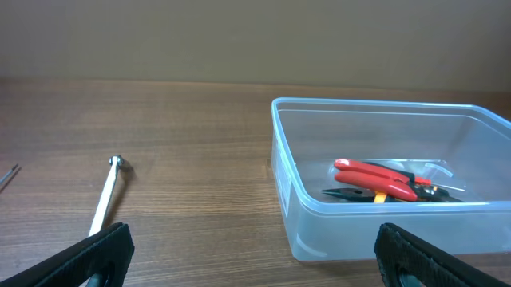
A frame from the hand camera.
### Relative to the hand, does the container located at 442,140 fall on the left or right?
right

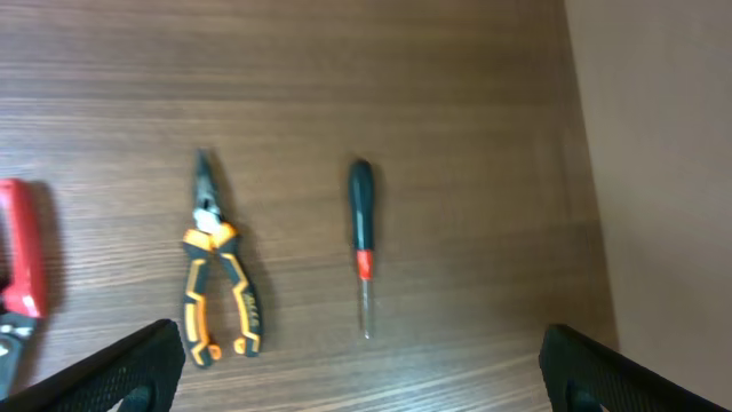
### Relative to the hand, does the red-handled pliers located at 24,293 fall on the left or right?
left

